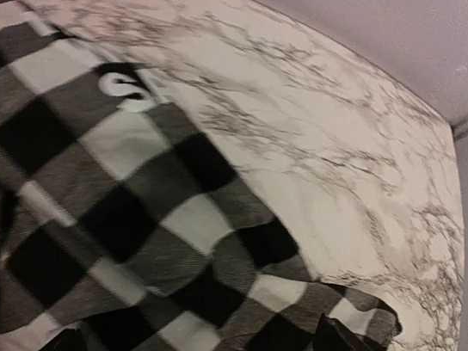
**Question:** Work out how much the end effector should move sideways and vertically to point at the cloth located at <84, 208>. Roughly is fine. Say it as you would aloud.
**Answer:** Six centimetres left, one centimetre up.

**Question:** Distance the end effector must still advance to draw level with the cloth located at <84, 208>? Roughly is fine. Say it as you would aloud.
**Answer:** Eight centimetres.

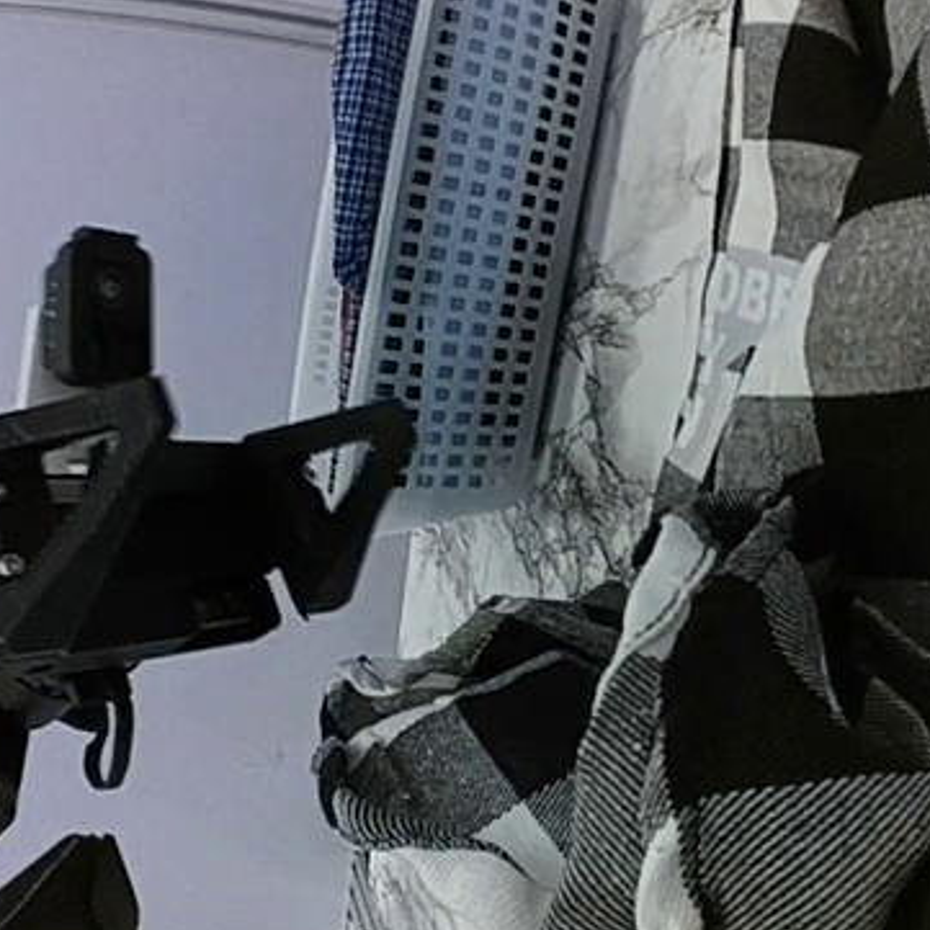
**Question:** Work out how much the end effector should move sideways and vertically to point at the white basket located at <513, 24>. Roughly is fine. Say it as you would aloud.
**Answer:** Two centimetres right, nine centimetres up.

**Question:** Distance the end effector must still advance to draw level with the white basket located at <513, 24>? Roughly is fine. Say it as you would aloud.
**Answer:** Thirty-five centimetres.

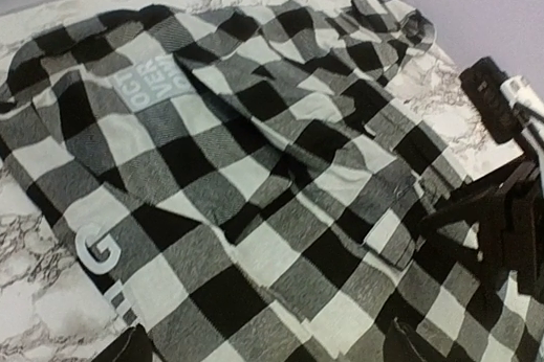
**Question:** Distance the end effector must still advance to draw level with the cloth located at <231, 172>? Roughly is fine. Say it as you would aloud.
**Answer:** Eighteen centimetres.

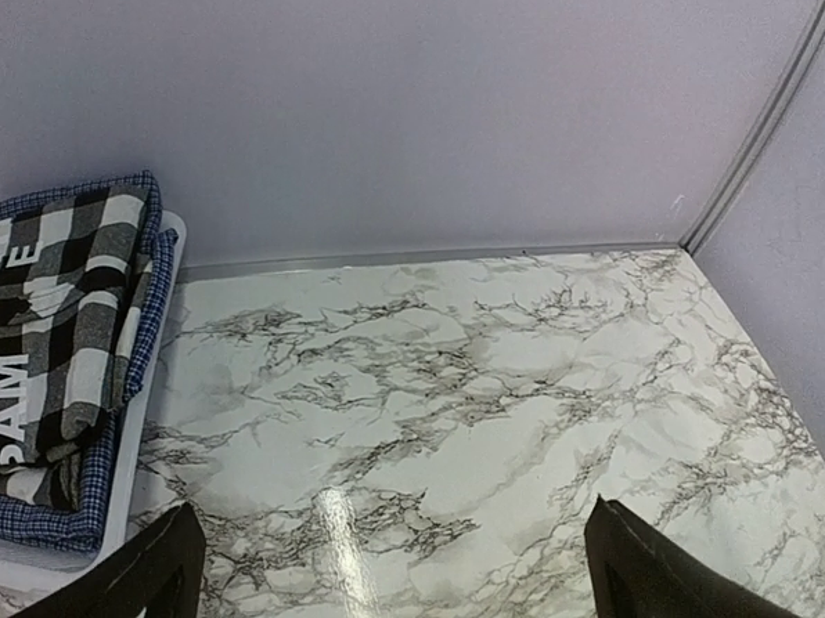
**Question:** Distance the end effector must still advance to draw level with the cloth located at <29, 520>? Roughly is fine. Say it as you would aloud.
**Answer:** Nine centimetres.

